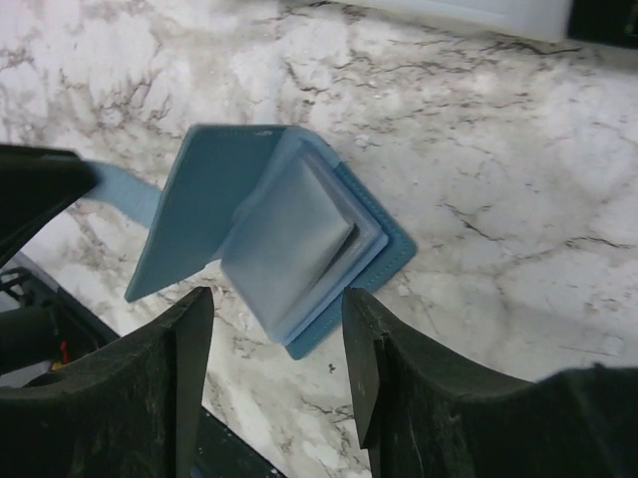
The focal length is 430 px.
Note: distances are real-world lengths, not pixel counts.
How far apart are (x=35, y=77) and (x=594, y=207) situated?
1.596ft

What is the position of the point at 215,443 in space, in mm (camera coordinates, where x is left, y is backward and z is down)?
(77, -318, 153)

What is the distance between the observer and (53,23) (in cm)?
38.1

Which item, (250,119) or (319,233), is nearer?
(319,233)

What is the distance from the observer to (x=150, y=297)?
345mm

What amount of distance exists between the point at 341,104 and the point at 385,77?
25 mm

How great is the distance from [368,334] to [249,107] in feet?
0.600

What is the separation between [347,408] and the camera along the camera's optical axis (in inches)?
9.36

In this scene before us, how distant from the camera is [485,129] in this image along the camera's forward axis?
0.176 meters

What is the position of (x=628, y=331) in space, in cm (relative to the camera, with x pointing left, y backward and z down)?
(-10.9, -15.6, 3.3)

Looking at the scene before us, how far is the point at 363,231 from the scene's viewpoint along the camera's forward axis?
19.9 cm

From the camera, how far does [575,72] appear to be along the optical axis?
0.155 metres

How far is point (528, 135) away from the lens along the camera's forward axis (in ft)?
0.548

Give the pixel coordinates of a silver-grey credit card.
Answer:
(291,239)

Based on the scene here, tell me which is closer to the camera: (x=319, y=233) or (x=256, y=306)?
(x=319, y=233)

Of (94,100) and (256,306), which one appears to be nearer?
(256,306)

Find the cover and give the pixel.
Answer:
[206, 194]

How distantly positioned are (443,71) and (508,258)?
0.268ft

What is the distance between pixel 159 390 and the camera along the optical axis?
3.44 inches
